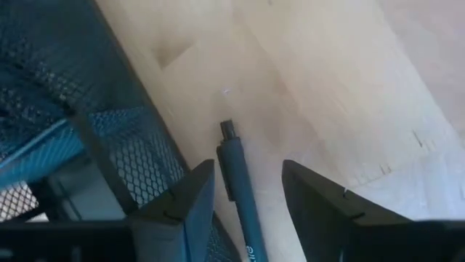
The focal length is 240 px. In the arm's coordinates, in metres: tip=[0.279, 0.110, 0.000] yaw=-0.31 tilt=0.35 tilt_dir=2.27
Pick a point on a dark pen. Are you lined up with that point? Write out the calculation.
Dark pen: pixel (240, 191)
Where the gripper would land: (260, 165)
Gap right in the picture ≈ -0.009 m
Gap up in the picture ≈ -0.011 m
Picture right, in the arm's axes = (cos(yaw), sin(yaw)) = (cos(-0.31), sin(-0.31)) = (0.952, -0.305)
Picture up, in the arm's axes = (-sin(yaw), cos(yaw)) = (0.305, 0.952)
Move = gap right * picture right + gap up * picture up = -0.009 * (0.952, -0.305) + (-0.011) * (0.305, 0.952) = (-0.012, -0.008) m
New position = tip + move = (0.279, 0.110) + (-0.012, -0.008) = (0.267, 0.102) m
Length of the move = sqrt((-0.012)^2 + (-0.008)^2) = 0.014 m
Lined up (within 0.02 m)? 0.014 < 0.02, so yes
